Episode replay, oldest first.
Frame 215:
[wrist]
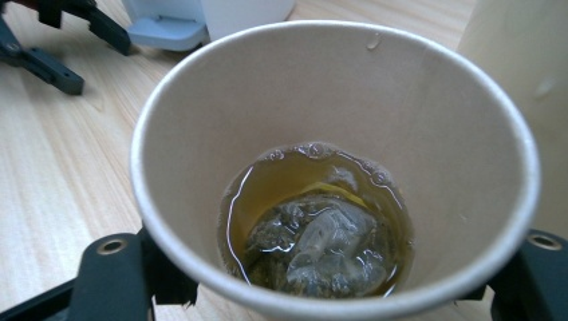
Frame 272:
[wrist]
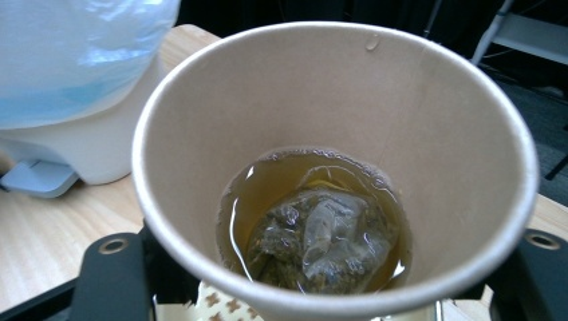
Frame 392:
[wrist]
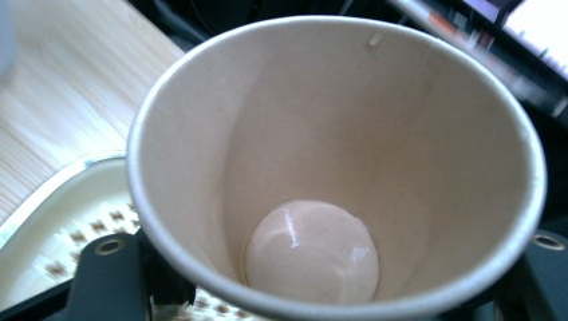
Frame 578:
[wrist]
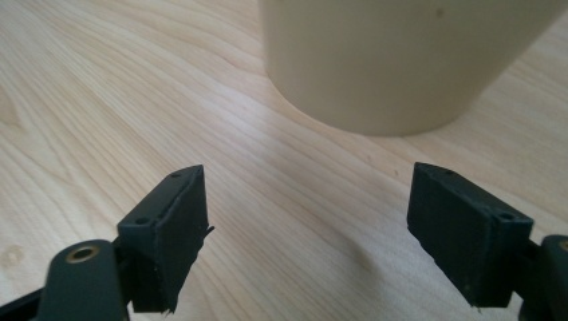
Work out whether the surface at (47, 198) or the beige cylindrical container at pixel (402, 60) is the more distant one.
the surface at (47, 198)

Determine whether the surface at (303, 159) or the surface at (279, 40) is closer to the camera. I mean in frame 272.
the surface at (279, 40)

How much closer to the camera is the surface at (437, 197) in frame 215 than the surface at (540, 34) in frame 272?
134.3 centimetres

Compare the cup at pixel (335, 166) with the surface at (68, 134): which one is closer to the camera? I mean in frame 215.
the cup at pixel (335, 166)

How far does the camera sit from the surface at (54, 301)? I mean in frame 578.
4.8 centimetres

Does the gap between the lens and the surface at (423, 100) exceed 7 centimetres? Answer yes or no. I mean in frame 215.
yes

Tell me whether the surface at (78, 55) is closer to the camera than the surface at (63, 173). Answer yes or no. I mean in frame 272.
yes

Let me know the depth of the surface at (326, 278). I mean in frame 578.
11.8 centimetres

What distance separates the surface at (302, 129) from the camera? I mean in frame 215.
13.7 centimetres

